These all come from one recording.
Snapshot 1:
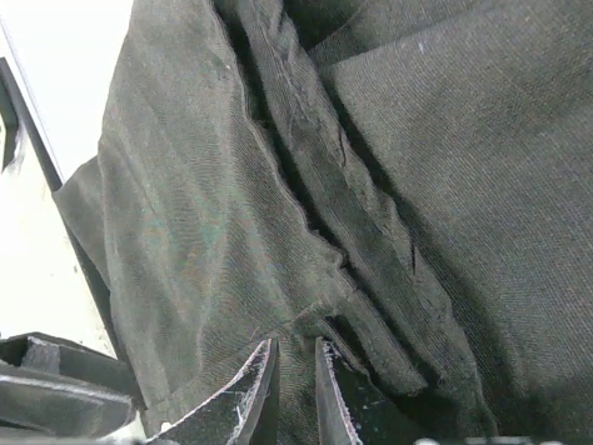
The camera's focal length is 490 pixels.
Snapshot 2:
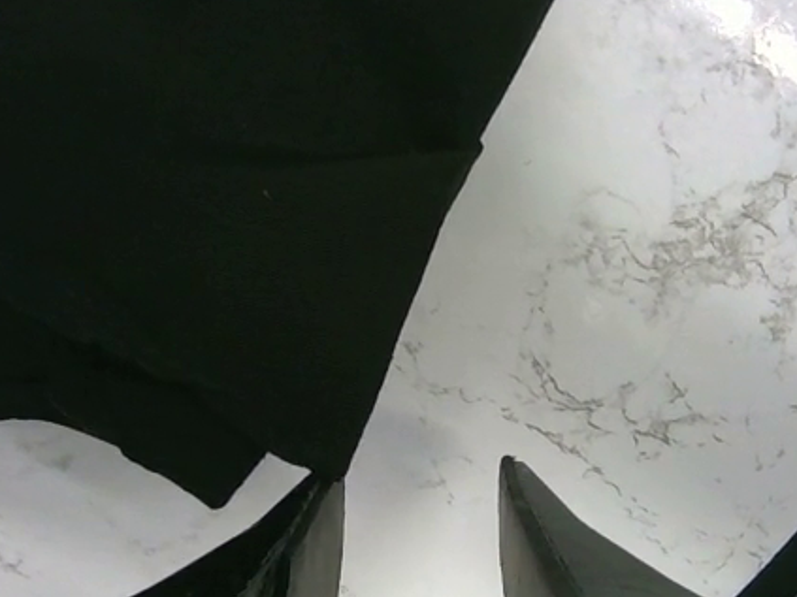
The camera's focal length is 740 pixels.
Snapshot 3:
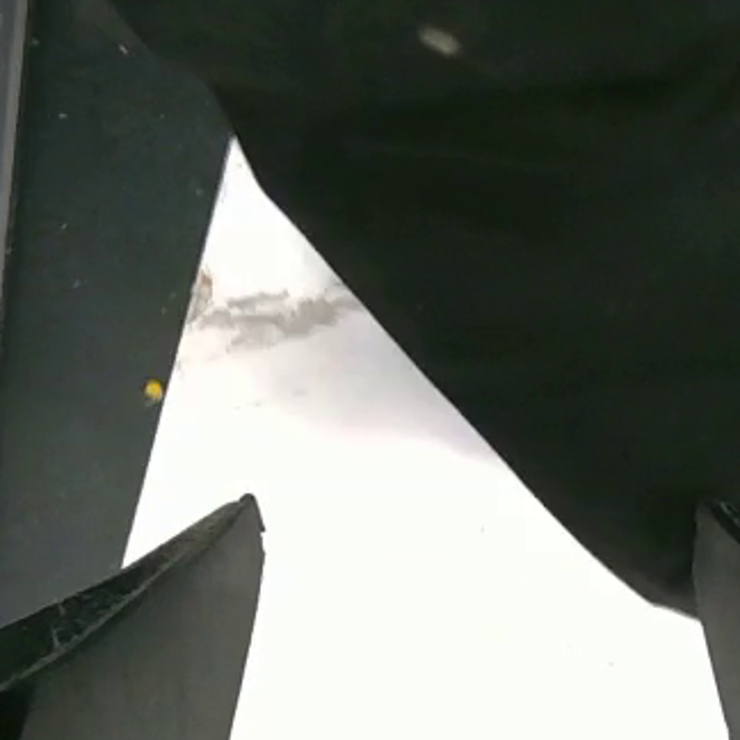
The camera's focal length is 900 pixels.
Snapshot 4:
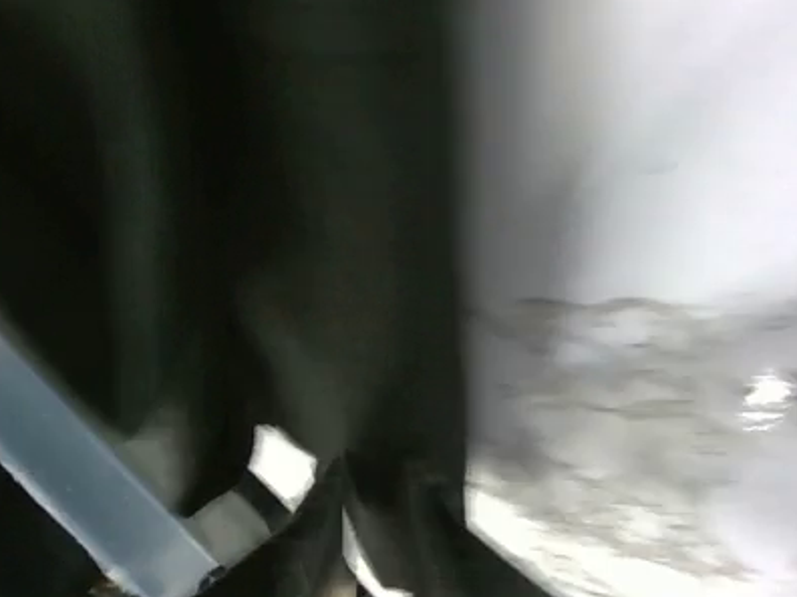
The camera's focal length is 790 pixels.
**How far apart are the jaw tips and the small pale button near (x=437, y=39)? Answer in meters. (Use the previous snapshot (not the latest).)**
around 0.077m

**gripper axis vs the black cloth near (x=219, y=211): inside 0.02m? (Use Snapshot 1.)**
no

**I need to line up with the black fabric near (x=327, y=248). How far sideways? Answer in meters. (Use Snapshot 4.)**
left by 0.009m

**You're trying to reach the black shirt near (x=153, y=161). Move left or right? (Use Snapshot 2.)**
left

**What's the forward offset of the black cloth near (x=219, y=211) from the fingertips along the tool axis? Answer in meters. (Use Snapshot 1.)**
around 0.048m

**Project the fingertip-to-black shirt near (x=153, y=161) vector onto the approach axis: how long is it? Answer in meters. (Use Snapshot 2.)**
around 0.040m

